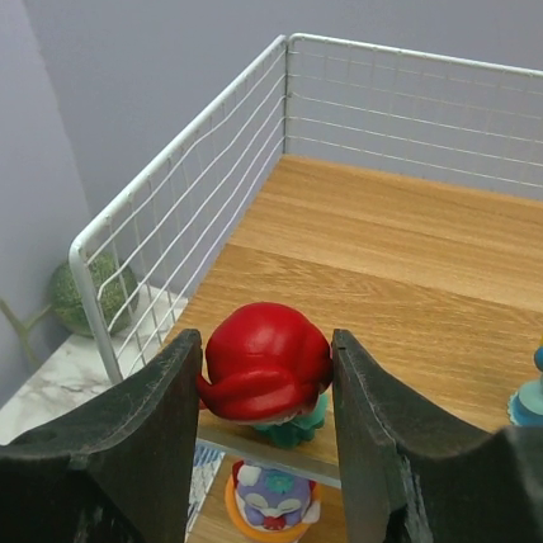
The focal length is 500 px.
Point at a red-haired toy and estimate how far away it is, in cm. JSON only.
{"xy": [268, 371], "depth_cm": 12.7}
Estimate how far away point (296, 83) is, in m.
0.28
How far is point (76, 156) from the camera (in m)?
0.69
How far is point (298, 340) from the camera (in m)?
0.14
